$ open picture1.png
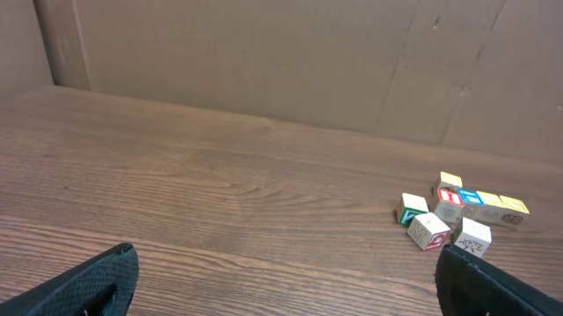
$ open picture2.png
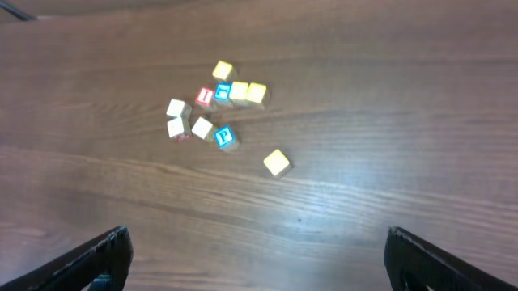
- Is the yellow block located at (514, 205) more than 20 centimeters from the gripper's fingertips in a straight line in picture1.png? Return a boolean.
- True
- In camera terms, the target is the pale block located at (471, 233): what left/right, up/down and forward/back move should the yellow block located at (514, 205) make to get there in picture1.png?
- Left 10.4 centimeters, then down 2.3 centimeters, then back 6.4 centimeters
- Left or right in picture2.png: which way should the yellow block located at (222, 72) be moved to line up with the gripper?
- Right
